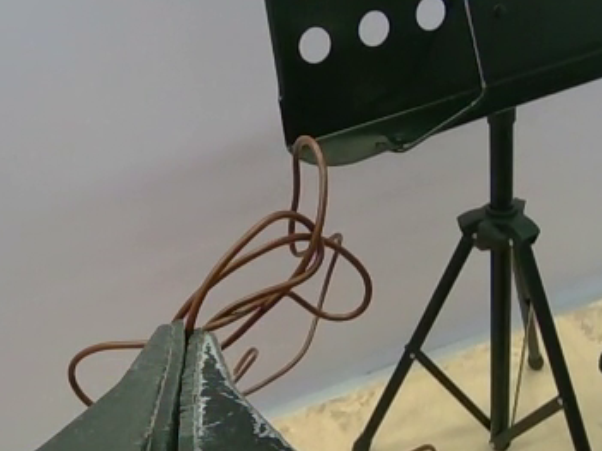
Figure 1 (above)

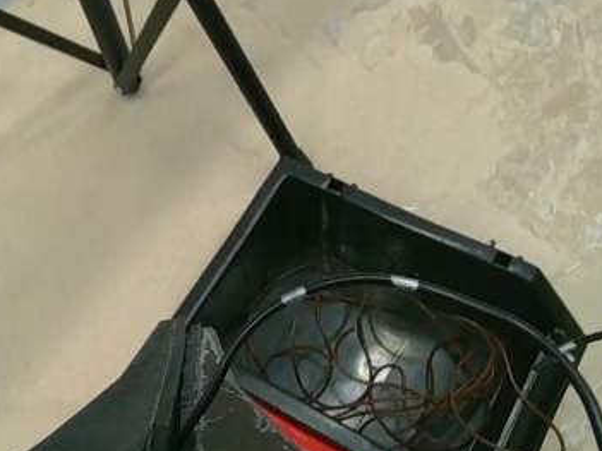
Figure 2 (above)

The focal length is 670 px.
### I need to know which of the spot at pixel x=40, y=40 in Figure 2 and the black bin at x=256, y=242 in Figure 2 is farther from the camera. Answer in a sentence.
The spot at pixel x=40, y=40 in Figure 2 is further away.

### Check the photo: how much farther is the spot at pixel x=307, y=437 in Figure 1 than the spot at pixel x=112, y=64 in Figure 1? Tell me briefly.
Looks like 0.167 meters.

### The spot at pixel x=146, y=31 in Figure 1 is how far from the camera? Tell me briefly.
Looks like 0.631 meters.

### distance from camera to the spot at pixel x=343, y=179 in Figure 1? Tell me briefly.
About 0.778 meters from the camera.

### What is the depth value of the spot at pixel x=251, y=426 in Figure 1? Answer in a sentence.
It's 0.090 meters away.

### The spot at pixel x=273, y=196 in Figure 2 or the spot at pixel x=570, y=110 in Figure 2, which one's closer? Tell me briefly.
Looks like the spot at pixel x=273, y=196 in Figure 2.

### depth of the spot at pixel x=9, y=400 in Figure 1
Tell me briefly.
0.734 meters.

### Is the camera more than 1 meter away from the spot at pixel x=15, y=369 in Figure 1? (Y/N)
N.

